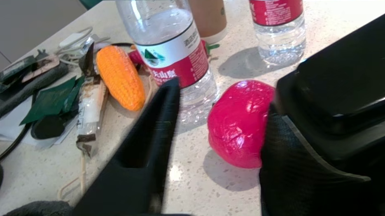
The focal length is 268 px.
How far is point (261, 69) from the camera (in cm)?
36.5
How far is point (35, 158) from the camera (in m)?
0.35
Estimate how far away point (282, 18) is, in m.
0.31
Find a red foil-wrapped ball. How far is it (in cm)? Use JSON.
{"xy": [240, 123], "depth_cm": 22.1}
